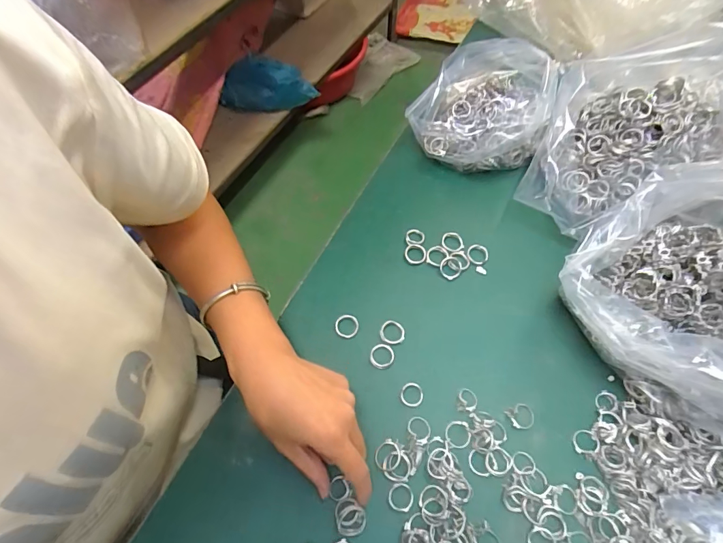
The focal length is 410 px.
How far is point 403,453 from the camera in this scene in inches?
13.10

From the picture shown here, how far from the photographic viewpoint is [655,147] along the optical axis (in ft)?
1.343

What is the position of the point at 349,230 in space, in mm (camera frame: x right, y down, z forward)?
(-13, -44, 445)

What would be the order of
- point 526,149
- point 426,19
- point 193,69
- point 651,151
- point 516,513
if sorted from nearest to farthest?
point 516,513 → point 651,151 → point 526,149 → point 193,69 → point 426,19

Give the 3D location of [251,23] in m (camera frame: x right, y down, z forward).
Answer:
(-0.354, -0.799, 1.321)

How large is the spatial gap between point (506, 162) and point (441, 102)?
0.107 meters

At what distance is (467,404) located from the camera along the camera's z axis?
1.166 ft

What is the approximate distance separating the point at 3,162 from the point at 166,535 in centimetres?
28.2

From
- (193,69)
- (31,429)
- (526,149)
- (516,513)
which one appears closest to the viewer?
(31,429)

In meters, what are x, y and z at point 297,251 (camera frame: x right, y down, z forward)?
(-0.203, -0.064, 1.295)

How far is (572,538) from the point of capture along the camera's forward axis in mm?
311

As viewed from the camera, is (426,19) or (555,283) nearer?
(555,283)

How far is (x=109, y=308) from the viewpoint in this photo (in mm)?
219

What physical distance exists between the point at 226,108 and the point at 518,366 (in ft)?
3.850

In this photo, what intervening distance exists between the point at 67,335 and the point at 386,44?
172.3cm

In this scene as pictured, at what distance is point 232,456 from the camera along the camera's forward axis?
1.095ft

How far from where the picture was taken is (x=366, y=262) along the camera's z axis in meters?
0.424

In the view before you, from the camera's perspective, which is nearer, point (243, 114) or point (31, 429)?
point (31, 429)

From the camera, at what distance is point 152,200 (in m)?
0.273

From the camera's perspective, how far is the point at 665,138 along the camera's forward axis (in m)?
0.407

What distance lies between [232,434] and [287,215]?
3.390 ft

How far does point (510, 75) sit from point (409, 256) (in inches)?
10.49

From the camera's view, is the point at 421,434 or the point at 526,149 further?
the point at 526,149
